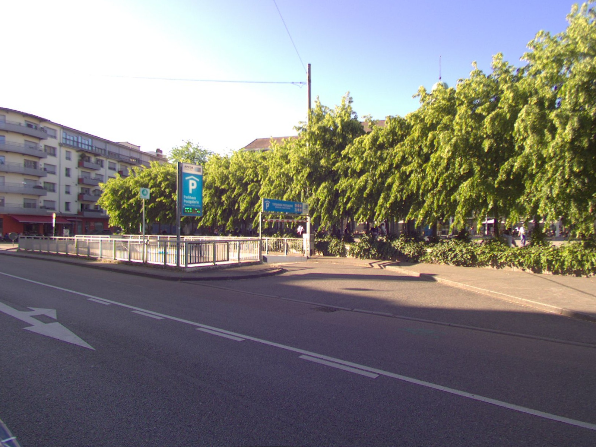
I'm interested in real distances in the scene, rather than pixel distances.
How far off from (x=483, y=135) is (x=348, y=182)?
609cm

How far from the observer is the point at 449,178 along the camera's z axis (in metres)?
14.1

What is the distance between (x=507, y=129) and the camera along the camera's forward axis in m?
12.4

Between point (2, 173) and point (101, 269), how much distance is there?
48796mm

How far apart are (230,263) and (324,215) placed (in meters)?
5.82

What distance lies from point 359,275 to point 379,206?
15.0 ft

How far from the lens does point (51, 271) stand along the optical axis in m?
14.2

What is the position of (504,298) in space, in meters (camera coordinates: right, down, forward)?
(4.79, 1.70, 9.01)

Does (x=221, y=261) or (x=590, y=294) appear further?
(x=221, y=261)

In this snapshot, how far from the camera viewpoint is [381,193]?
17.6 m

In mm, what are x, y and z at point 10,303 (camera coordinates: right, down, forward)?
(-5921, 1605, 7270)

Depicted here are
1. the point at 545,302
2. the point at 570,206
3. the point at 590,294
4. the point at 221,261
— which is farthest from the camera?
the point at 221,261

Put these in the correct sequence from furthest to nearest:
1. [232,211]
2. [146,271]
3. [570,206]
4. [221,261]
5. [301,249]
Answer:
[232,211] > [301,249] > [221,261] > [146,271] > [570,206]

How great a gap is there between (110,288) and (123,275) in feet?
13.6

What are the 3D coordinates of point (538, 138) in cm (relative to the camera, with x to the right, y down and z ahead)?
(697, -240, 1130)

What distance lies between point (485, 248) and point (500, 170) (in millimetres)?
2759

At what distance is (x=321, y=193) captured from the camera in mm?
19058

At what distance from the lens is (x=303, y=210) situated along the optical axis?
1900 centimetres

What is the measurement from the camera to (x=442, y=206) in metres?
15.5

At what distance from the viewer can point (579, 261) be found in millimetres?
11875

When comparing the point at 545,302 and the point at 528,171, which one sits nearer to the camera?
the point at 545,302

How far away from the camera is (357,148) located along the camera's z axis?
58.4 ft
